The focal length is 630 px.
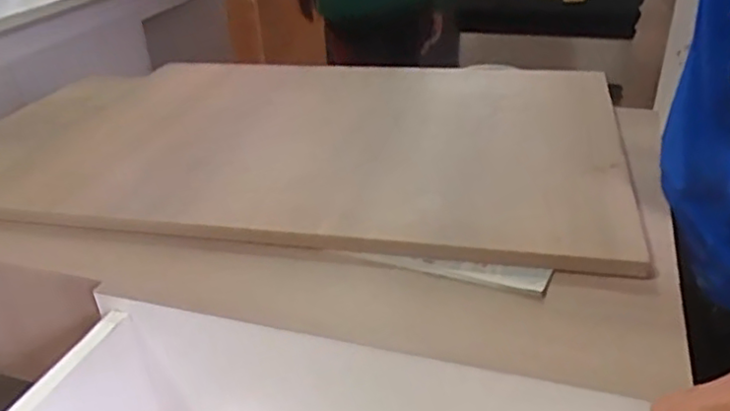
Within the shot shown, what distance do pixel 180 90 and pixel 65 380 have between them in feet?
1.933

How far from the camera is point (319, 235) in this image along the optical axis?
0.681m

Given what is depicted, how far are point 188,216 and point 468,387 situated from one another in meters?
0.367

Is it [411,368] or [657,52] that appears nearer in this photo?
[411,368]

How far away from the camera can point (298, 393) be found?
0.623m

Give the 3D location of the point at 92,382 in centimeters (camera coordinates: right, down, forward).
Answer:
(-25.5, 16.6, 57.9)

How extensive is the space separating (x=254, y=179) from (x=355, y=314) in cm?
28.1

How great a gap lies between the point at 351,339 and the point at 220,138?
44.7cm

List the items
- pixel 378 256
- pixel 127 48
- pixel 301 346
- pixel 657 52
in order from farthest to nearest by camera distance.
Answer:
pixel 657 52 → pixel 127 48 → pixel 378 256 → pixel 301 346

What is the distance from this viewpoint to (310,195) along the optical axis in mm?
771

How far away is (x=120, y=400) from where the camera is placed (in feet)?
2.040

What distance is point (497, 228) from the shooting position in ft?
2.162

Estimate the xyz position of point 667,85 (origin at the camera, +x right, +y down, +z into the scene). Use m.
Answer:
(1.038, -0.411, 2.184)

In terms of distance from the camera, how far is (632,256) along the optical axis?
24.15 inches

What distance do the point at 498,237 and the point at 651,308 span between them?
157 millimetres

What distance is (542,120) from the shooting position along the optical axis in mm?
882

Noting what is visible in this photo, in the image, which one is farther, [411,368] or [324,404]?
[324,404]

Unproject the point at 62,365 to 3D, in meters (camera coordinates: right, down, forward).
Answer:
(-0.276, 0.146, 0.565)

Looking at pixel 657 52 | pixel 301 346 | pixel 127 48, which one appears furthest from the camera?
pixel 657 52

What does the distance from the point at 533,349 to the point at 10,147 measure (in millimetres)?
798

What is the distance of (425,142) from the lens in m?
0.886

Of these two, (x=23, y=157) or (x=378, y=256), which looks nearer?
(x=378, y=256)

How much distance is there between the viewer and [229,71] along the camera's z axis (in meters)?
1.104
